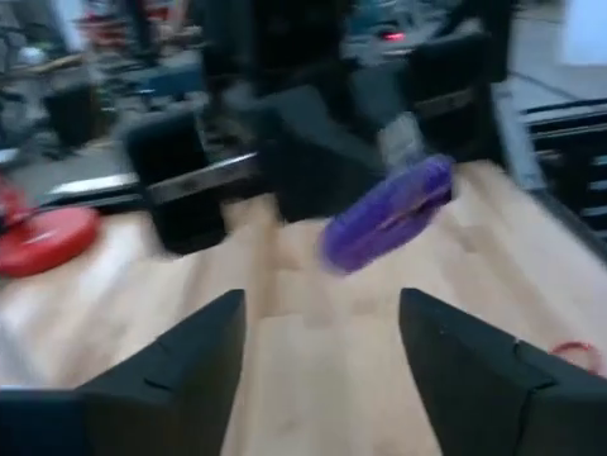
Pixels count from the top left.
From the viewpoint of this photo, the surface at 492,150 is 60.3 centimetres away.
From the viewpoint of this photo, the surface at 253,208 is 59.0 centimetres away.
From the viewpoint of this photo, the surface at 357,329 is 35.5 centimetres away.
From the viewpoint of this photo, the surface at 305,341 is 35.2 centimetres away.
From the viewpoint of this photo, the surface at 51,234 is 55.7 centimetres away.
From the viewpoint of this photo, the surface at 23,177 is 348.1 centimetres away.
